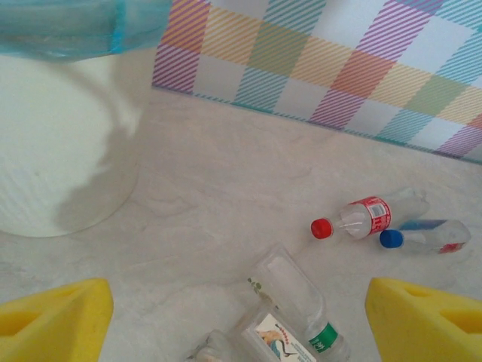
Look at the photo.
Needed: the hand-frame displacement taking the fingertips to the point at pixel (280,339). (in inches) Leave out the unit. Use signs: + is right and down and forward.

[1.9, 8.8, 5.7]

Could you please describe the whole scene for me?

Several clear plastic bottles and containers lie on a pale, marbled surface between two yellow gripper fingers. A colourful checked cloth runs along the top right, and a large white rounded object with a translucent blue item above it is at the upper left.

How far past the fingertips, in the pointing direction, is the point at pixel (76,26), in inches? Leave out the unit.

4.4

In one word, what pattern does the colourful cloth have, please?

Checked

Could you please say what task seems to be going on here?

The gripper seems to be getting ready to pick up the plastic bottles and containers, perhaps to tidy or sort them.

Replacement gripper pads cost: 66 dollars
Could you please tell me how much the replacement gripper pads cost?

The replacement gripper pads cost 66 dollars.

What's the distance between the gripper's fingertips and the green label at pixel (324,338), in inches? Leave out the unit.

12.6

